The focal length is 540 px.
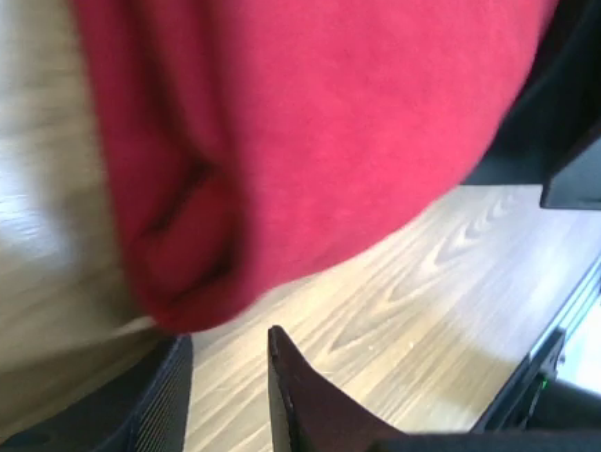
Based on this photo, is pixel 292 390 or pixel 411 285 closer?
pixel 292 390

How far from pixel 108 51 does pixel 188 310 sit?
2.37 inches

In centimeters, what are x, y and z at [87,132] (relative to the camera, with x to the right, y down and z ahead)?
(-4.6, -2.0, 11.4)

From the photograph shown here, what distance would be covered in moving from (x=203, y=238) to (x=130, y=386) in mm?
39

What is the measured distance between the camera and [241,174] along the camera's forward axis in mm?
114

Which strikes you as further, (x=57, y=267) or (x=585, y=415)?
(x=585, y=415)

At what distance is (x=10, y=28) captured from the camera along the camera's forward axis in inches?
3.82

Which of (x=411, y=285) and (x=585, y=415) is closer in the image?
(x=411, y=285)

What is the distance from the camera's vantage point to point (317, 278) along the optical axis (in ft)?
0.65

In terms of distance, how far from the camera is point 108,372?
13.1 cm

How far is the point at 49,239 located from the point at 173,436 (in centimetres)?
4.9

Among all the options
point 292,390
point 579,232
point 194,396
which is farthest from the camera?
point 579,232

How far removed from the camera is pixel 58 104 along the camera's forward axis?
10.7cm

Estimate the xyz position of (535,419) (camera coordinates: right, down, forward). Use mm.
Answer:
(216, 179, 507)

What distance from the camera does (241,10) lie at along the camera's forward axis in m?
0.10

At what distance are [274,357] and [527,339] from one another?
43.5 cm

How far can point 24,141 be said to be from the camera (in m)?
0.10

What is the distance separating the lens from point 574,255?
0.56 metres

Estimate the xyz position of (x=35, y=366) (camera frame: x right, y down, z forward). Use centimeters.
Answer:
(-5.9, 3.1, 11.4)

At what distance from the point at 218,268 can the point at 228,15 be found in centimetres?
5.5

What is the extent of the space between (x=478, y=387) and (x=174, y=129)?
1.177 ft

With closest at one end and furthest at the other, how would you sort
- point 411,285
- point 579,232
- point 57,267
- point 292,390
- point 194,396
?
point 292,390, point 57,267, point 194,396, point 411,285, point 579,232

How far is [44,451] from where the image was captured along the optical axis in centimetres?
6.1
